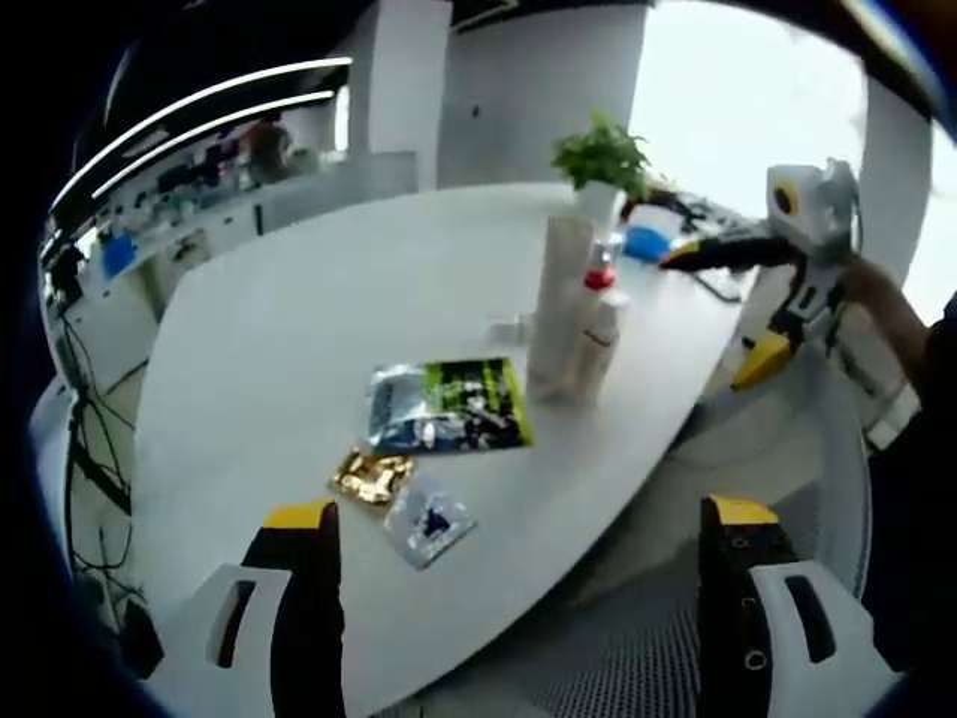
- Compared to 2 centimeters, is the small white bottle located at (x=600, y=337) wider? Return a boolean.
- true
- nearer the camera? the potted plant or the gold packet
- the gold packet
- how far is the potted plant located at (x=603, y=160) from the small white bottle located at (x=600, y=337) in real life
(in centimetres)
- 86.4 centimeters
